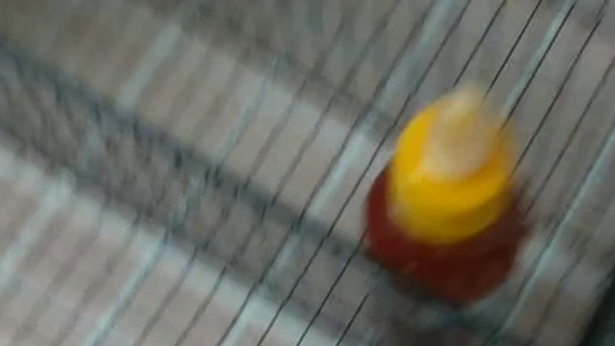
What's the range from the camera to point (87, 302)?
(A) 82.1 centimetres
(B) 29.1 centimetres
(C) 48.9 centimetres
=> (C)
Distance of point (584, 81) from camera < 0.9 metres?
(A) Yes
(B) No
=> (A)
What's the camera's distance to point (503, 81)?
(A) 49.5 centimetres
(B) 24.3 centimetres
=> (A)
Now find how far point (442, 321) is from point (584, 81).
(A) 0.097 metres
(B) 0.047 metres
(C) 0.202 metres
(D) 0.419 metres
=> (C)
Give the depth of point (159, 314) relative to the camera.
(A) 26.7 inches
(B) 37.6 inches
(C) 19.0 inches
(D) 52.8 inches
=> (C)
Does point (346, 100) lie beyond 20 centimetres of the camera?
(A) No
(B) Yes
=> (B)
